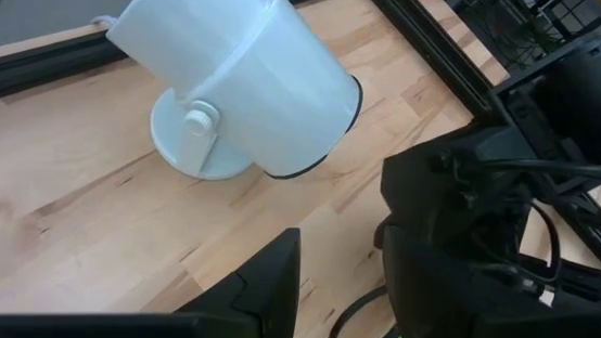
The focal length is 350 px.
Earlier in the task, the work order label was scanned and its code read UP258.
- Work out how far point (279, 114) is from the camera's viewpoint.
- About 23.3 cm.
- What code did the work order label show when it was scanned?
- UP258
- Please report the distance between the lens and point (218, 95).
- About 21.9 cm.
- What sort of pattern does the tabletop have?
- It has a wood-grain pattern of joined strips in lighter and darker shades, with some dark streaks.
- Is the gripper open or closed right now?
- It is open.
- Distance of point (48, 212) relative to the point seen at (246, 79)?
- About 18.3 cm.
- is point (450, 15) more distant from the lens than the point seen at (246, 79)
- Yes.
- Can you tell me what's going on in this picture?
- A white cylindrical object with a round base sits on a wooden tabletop, with black gripper fingers in the foreground and black mechanical equipment with cables on the right.
